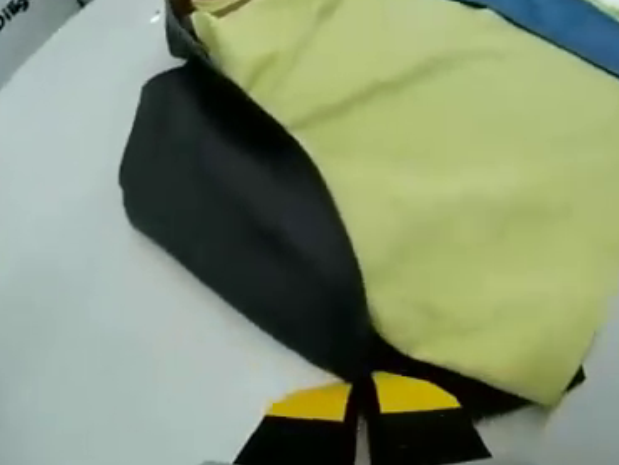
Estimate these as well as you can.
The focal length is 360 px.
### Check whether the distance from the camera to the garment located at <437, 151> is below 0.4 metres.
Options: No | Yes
Yes

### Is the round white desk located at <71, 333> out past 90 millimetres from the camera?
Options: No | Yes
Yes

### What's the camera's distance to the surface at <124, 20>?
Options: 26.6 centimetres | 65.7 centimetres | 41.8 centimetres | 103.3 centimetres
41.8 centimetres

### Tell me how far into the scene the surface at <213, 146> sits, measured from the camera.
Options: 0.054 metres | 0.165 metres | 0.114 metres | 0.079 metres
0.165 metres

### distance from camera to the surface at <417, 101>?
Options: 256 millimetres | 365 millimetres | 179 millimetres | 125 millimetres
179 millimetres

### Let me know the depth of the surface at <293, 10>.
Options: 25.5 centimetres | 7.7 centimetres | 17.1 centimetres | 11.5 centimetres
25.5 centimetres

